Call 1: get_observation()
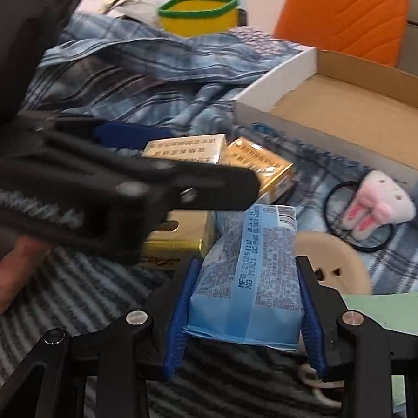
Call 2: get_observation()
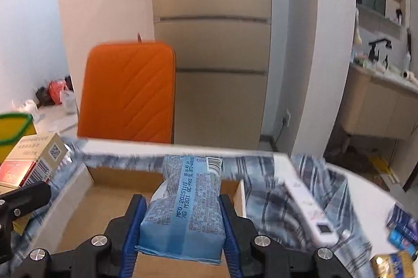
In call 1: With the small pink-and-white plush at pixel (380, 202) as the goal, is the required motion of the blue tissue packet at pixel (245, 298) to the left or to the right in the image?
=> right
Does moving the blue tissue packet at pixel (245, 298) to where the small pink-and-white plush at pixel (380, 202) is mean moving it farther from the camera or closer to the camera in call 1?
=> farther
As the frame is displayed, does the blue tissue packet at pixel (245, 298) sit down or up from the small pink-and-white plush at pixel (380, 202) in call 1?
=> down
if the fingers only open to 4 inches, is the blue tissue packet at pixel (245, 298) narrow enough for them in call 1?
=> yes
